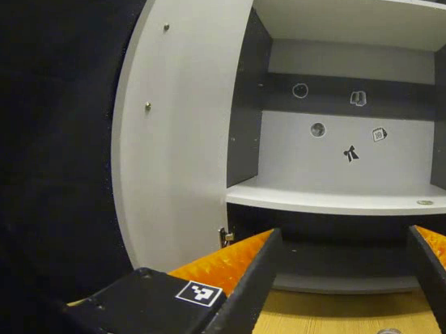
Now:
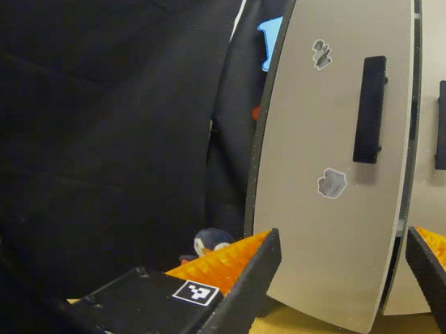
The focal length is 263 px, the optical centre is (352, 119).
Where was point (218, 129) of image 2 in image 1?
hidden
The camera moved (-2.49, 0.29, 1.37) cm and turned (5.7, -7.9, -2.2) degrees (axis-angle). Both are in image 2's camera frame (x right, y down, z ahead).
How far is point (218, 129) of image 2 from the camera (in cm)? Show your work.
In image 1: hidden, so can't triangulate
Depth by eye ≈ 98.2 cm
